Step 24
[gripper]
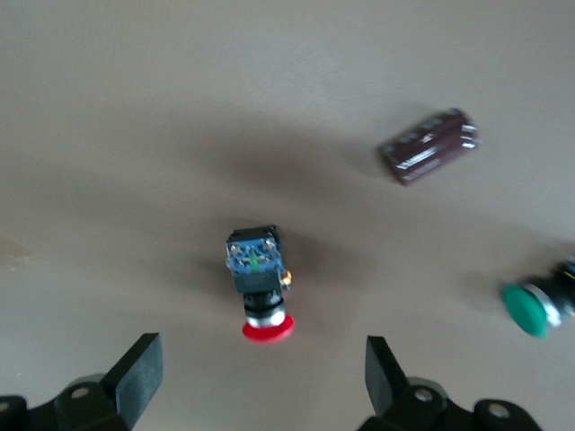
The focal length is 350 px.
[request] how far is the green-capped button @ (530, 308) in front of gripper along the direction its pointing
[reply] 7.6 cm.
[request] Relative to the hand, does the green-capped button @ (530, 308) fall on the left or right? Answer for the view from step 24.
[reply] Right.
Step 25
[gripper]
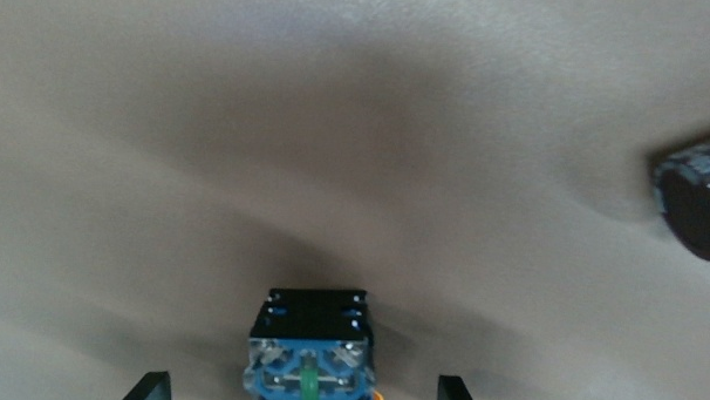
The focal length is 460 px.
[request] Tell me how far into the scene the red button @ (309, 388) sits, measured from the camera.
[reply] 12.9 cm.
